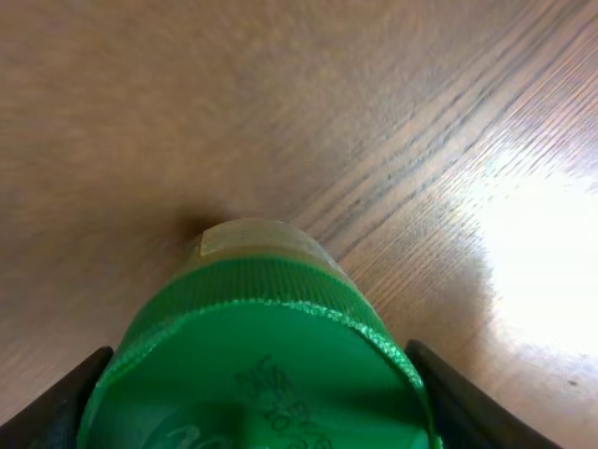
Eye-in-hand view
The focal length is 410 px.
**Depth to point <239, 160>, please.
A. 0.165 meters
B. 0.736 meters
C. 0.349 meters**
A.

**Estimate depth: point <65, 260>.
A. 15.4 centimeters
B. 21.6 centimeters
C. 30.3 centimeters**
A.

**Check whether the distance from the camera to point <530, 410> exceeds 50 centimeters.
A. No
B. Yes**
A.

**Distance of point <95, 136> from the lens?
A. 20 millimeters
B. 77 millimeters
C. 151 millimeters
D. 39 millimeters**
C.

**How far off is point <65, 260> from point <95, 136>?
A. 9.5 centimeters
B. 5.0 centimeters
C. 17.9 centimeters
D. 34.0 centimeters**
B.

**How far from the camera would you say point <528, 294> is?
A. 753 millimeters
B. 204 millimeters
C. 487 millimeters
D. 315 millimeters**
B.

